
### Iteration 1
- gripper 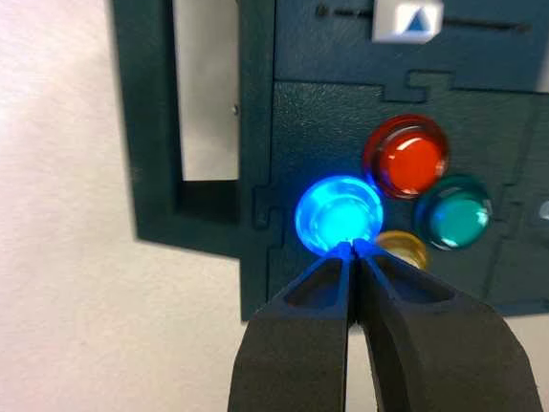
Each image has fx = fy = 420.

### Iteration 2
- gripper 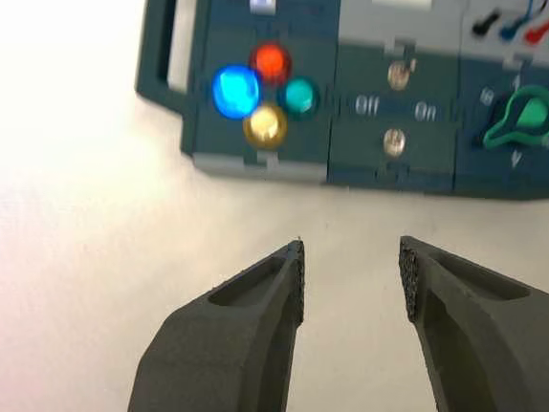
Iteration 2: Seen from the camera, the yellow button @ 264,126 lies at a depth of 0.303 m.
